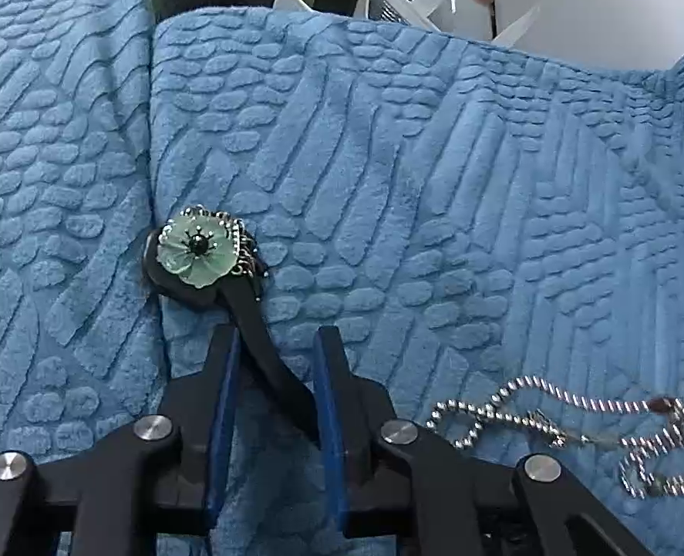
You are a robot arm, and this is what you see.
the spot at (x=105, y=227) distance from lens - 127 millimeters.
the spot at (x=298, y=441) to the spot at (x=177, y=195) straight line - 81 millimeters.
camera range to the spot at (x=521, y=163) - 199 millimeters.
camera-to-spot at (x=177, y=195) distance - 138 millimeters.
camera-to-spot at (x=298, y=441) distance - 124 millimeters.
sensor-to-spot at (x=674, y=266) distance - 221 millimeters.
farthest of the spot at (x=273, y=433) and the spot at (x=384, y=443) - The spot at (x=273, y=433).
